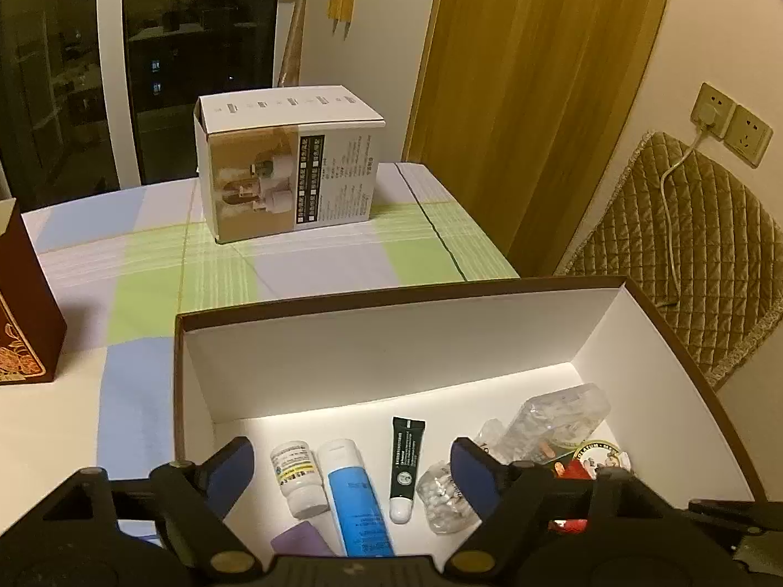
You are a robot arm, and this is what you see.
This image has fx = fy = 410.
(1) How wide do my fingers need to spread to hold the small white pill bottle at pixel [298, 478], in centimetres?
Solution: About 2.8 cm, judging by the image.
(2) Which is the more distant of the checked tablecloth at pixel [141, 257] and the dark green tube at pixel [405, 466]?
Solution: The checked tablecloth, by depth.
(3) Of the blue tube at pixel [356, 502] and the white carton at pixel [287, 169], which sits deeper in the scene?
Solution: The white carton, it's more distant.
